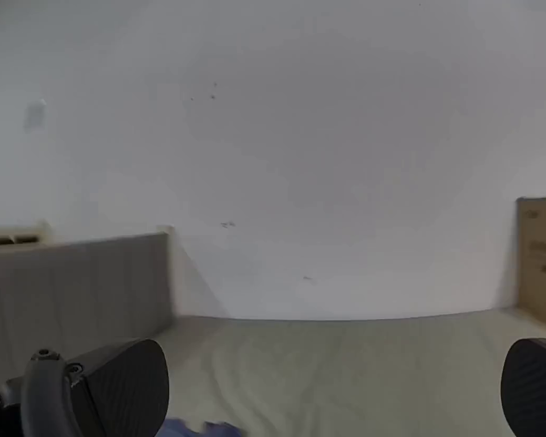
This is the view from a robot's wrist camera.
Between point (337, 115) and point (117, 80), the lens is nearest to point (337, 115).
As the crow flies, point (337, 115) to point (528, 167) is 0.92 metres.
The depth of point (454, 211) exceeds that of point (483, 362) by 0.44 metres.
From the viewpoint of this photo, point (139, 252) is 1.01 metres away.
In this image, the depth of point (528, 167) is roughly 0.99 metres.
